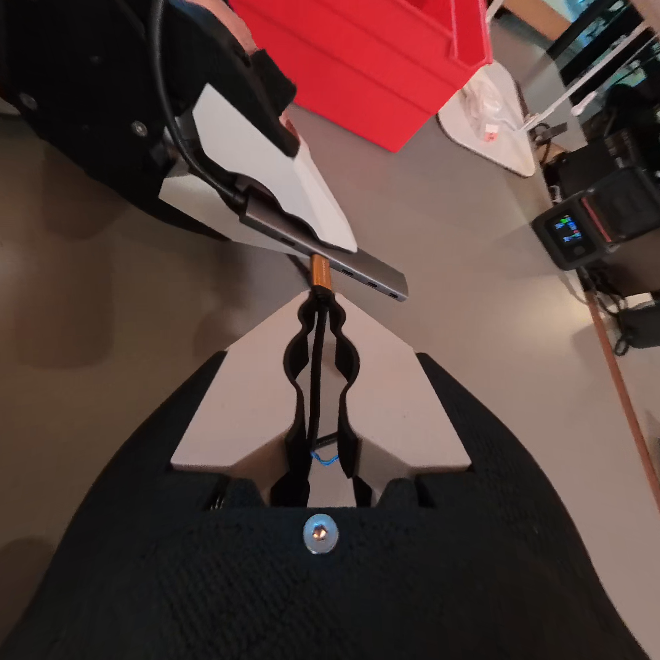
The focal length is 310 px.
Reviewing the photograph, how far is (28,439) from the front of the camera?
136 millimetres

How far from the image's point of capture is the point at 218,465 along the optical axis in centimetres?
6.5

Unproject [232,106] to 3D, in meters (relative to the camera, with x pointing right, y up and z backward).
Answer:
(-0.038, 0.086, -0.114)

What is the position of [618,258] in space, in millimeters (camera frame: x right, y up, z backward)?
(399, 99, -432)

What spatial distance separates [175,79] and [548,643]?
171mm

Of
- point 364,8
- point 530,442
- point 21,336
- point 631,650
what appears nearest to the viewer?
point 631,650

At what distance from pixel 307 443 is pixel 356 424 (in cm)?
11.5

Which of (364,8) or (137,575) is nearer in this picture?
(137,575)

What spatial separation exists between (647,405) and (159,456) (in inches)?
20.12

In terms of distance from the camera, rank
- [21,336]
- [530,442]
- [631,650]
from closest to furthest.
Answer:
[631,650] → [21,336] → [530,442]

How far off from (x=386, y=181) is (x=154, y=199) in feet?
0.700

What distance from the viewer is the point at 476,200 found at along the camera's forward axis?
0.346 meters

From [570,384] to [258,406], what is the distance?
0.358m

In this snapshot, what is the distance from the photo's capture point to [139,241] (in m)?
0.180

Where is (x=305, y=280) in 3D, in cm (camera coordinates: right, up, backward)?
(-1.8, 3.7, -22.2)

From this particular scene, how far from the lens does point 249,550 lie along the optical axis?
49 millimetres

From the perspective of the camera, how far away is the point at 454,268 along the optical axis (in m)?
0.295

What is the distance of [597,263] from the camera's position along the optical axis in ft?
1.381

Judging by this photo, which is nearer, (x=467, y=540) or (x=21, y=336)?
(x=467, y=540)

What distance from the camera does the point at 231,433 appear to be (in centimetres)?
7.1

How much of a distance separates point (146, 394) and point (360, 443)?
13.8cm

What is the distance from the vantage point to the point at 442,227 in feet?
1.002

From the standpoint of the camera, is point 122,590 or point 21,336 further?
point 21,336
